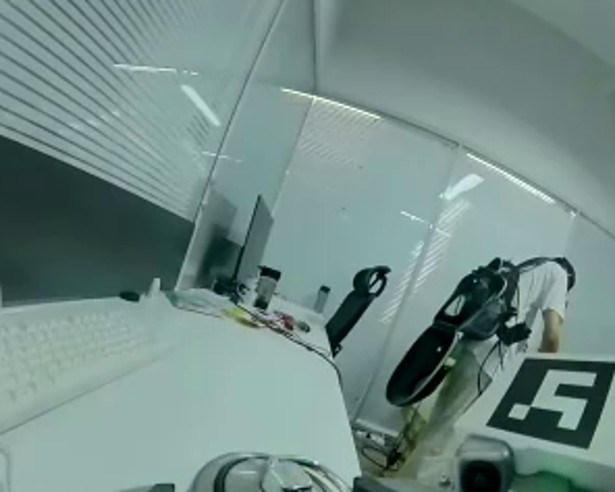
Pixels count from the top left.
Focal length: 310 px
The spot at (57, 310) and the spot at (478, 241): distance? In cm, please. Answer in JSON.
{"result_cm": 266.5}
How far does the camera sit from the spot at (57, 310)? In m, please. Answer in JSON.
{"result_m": 0.449}
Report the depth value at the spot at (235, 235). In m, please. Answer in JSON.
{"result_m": 1.638}
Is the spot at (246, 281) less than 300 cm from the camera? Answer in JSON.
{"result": true}
